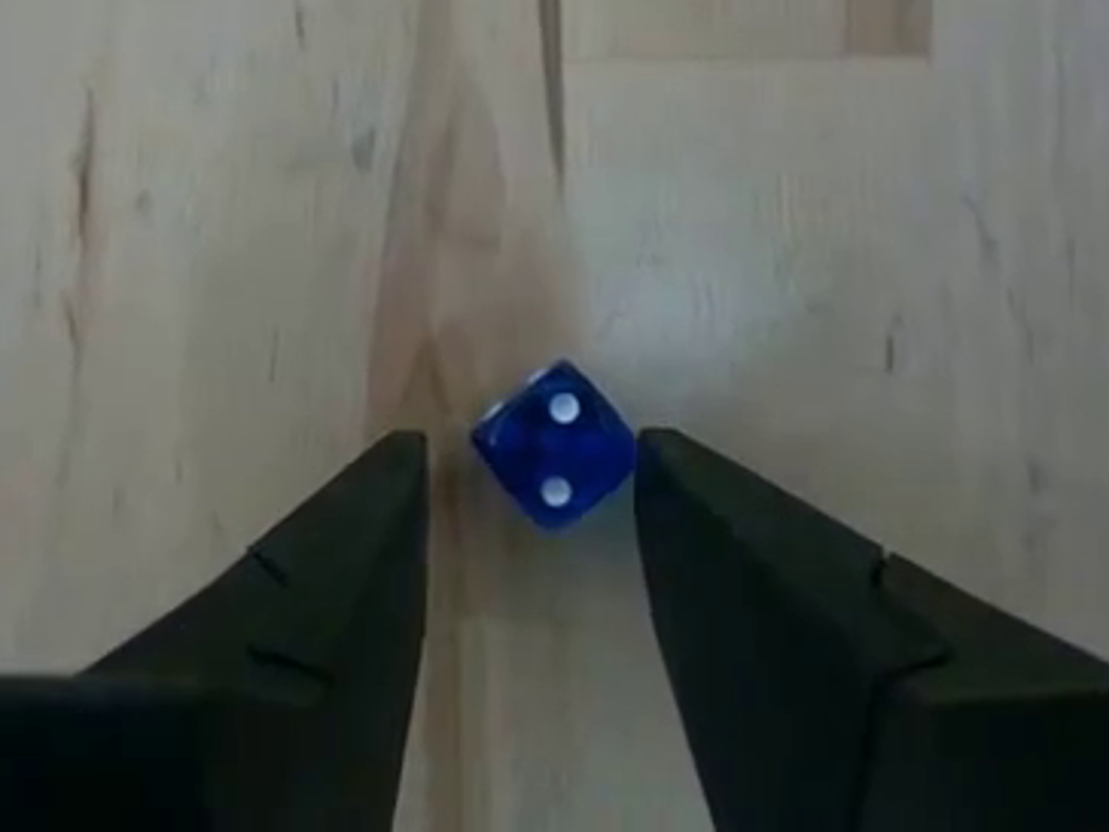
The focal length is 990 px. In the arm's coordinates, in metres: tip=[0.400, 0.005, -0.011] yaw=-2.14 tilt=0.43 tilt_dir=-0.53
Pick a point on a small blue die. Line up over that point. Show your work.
Small blue die: pixel (549, 437)
Going straight down, the gripper lands at: (538, 465)
Offset right in the image ~ 0.001 m
Offset up in the image ~ 0.003 m
Image right, in the arm's axes = (cos(yaw), sin(yaw)) = (cos(-2.14), sin(-2.14)) = (-0.539, -0.842)
Image up, in the arm's axes = (-sin(yaw), cos(yaw)) = (0.842, -0.539)
Move = offset right * image right + offset up * image up = 0.001 * (-0.539, -0.842) + 0.003 * (0.842, -0.539) = (0.002, -0.002) m
New position = tip + move = (0.400, 0.005) + (0.002, -0.002) = (0.402, 0.003) m
Distance to move = sqrt(0.002**2 + (-0.002)**2) = 0.003 m
Lined up already (within 0.02 m)? 0.003 < 0.02, so yes
